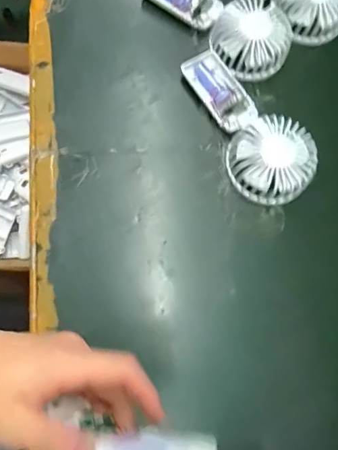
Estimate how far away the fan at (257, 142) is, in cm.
41.6
